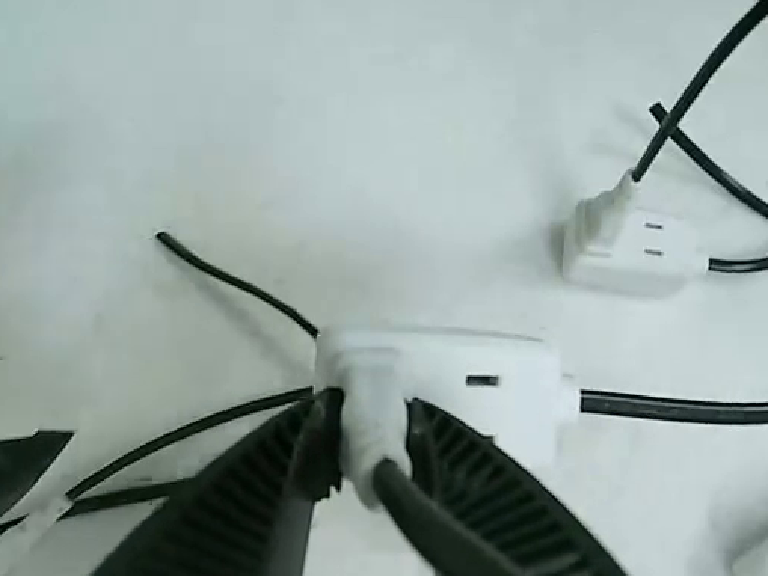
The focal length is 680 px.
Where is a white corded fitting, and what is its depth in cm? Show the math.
Position in the image: (629, 248)
Edges: (573, 281), (674, 217)
Apparent size = √((674 − 573)² + (281 − 217)²) = 120 px
Real size ≈ 4.5 cm
Depth = focal length × real size / apparent size = 680 × 4.5 / 120 = 25.5 cm
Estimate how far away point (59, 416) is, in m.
0.258
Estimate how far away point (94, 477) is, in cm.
24.7
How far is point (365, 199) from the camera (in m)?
0.293
